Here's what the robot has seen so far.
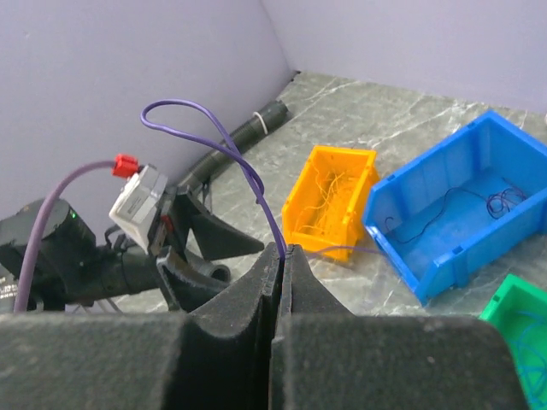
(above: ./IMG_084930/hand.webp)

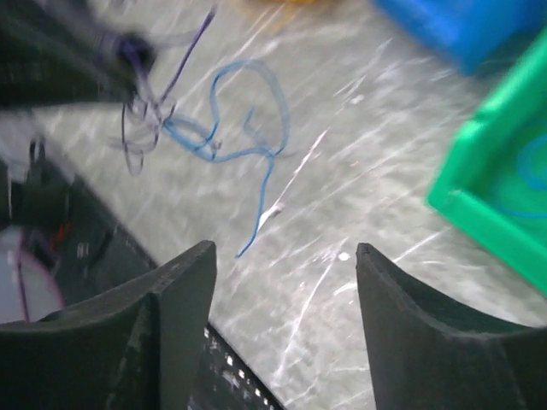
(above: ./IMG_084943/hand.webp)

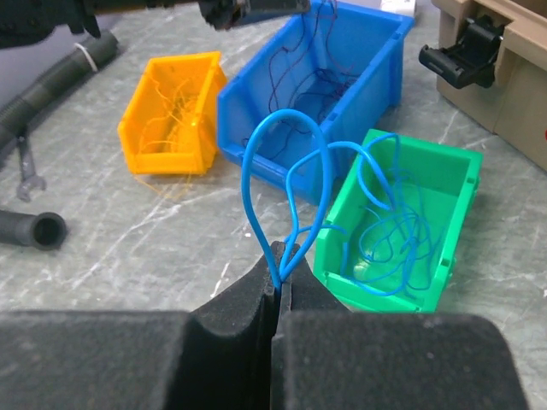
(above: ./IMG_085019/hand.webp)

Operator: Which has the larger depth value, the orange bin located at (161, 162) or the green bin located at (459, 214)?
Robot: the orange bin
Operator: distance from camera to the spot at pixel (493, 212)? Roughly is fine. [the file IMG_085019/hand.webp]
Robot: 40 centimeters
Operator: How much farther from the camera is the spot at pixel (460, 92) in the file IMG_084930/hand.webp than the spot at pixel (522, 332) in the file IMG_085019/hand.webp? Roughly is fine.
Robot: 33 centimeters
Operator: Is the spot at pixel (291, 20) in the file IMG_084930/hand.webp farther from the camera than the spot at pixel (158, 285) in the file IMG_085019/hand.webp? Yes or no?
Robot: yes
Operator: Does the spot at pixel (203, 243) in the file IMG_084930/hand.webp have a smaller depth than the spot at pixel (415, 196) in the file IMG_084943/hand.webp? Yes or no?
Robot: no
